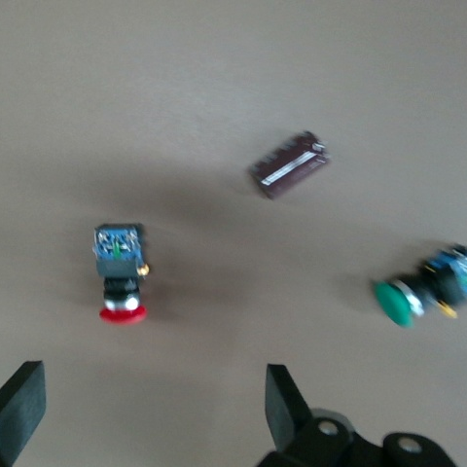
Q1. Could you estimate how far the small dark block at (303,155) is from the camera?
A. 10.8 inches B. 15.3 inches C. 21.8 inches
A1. A

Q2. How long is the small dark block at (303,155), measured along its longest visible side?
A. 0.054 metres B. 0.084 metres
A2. A

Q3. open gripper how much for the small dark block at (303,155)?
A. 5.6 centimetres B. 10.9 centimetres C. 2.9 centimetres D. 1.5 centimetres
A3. C

